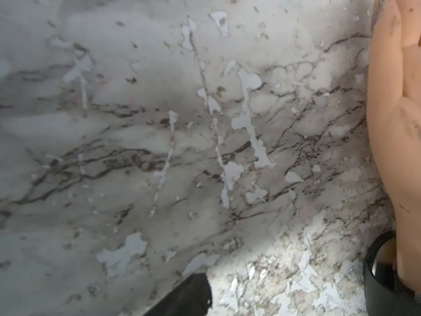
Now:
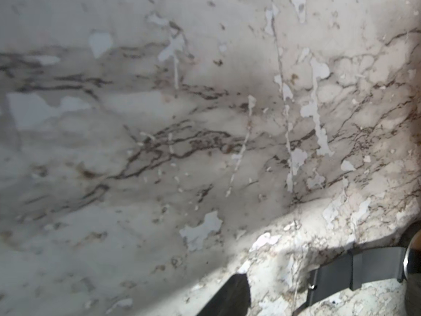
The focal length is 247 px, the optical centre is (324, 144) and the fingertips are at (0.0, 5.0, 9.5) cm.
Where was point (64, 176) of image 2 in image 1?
out of view
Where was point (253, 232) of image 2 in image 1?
[186, 253]
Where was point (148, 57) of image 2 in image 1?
[51, 79]
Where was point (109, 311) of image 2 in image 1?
out of view
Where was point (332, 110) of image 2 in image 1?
[268, 120]
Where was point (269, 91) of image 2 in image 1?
[192, 105]
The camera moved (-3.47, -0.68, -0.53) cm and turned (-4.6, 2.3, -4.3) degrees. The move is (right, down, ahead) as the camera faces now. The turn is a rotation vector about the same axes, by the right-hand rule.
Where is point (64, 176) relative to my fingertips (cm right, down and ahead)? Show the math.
Same point in image 1: out of view, so can't triangulate
Estimated depth ≈ 7.7 cm
Right of the camera = (x − centre x) × depth / focal length = (64 − 324) × 7.7 / 247 = -8.1 cm
Down from the camera = (y − centre y) × depth / focal length = (176 − 144) × 7.7 / 247 = 1.0 cm
From the fingertips = (right, down, depth) − fingertips = (-8.1, 1.0, 7.7) − (0.0, 5.0, 9.5) = (-8.1, -4.0, -1.8) cm
Between the fingers? no
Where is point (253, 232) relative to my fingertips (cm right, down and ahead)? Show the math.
Same point in image 1: (186, 253)
Lens distortion: small
Corrected for the turn = (186, 253) rotated by (4.6, -2.3, 4.3) degrees = (170, 222)
Disparity in x = 170 − 253 = -83 px
Pixels from centre = 170 − 324 = -154 px
Depth = (focal length × move right − pixels from centre × move ahead) / disparity = (247 × (-3.47) − (-154) × (-0.53)) / (-83) = (-857.09 − 81.62) / (-83) = -938.71 / (-83) = 11.3 cm
Right of the camera ≈ -3.2 cm
Down from the camera ≈ 3.7 cm
From the fingertips = (right, down, depth) − fingertips = (-3.2, 3.7, 11.3) − (0.0, 5.0, 9.5) = (-3.2, -1.3, 1.8) cm
Between the fingers? no
